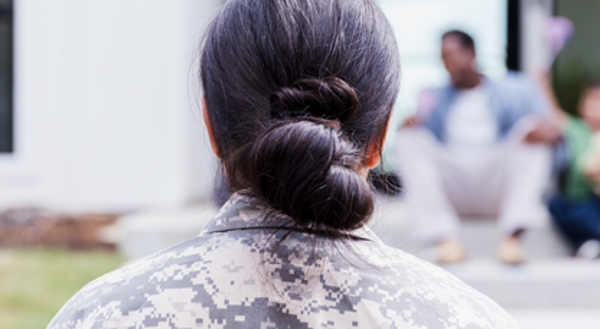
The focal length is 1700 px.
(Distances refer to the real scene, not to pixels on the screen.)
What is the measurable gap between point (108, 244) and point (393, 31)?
6.92 meters

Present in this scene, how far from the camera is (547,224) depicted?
27.1ft

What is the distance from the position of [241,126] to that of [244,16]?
0.10 m

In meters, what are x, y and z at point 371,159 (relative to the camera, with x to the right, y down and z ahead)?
(0.07, -0.01, 1.70)

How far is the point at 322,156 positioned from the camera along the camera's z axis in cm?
146

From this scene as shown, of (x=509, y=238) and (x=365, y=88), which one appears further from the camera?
(x=509, y=238)

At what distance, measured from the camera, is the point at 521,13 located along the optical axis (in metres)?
12.5

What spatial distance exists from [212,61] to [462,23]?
11.5 meters

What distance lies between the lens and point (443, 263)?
24.7ft

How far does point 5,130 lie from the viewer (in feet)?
34.1

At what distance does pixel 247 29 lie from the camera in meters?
1.57

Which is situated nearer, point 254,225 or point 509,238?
point 254,225

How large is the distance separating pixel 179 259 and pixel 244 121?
0.51 feet

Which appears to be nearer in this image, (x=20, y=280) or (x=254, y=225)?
(x=254, y=225)

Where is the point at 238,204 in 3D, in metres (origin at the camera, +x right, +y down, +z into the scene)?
(-0.06, 0.04, 1.65)

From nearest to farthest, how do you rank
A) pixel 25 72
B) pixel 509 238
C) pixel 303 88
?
1. pixel 303 88
2. pixel 509 238
3. pixel 25 72

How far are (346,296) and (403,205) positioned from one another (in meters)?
7.58

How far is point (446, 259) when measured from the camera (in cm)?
750

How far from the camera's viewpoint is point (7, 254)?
844 centimetres

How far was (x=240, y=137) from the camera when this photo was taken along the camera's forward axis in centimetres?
159

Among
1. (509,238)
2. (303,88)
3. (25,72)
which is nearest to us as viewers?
(303,88)

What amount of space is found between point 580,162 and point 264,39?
21.8 feet

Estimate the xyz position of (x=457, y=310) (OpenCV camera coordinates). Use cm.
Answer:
(15, 14, 163)
